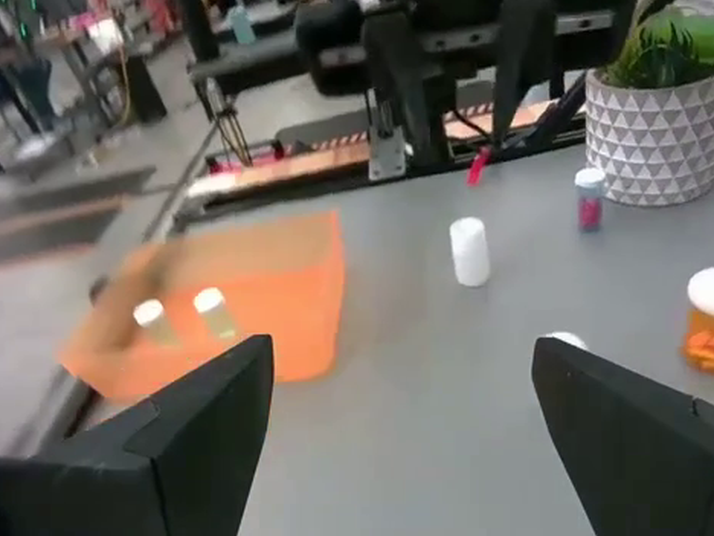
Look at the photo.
Estimate the distance between the camera and the point at 70,293. Tell me briefly. 232 cm, roughly.
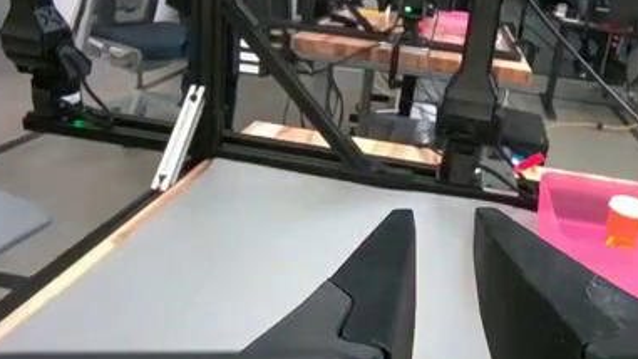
Estimate the distance between the camera and the point at 501,198. Tell me briefly. 76 cm, roughly.
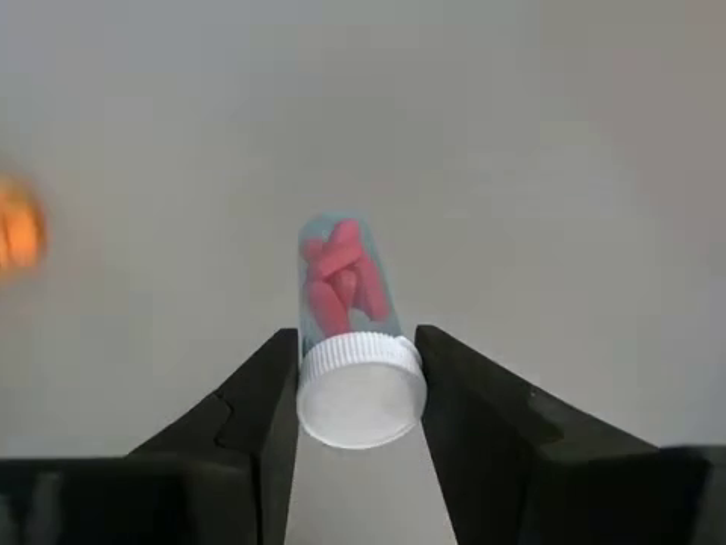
Estimate the distance between the camera and the point at 241,426. Tell me briefly. 7 cm, roughly.
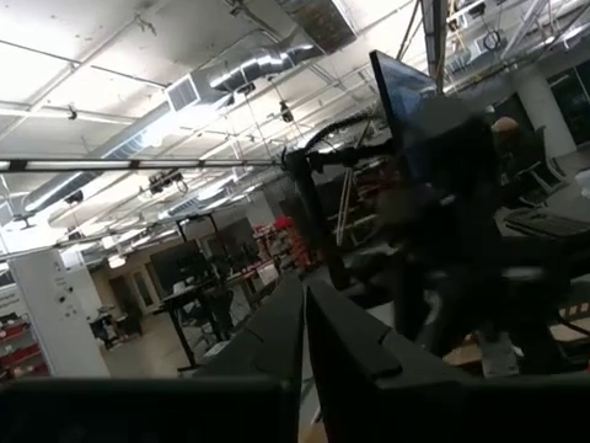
Estimate the distance between the camera and the point at 497,334. Tell me briefly. 75 cm, roughly.
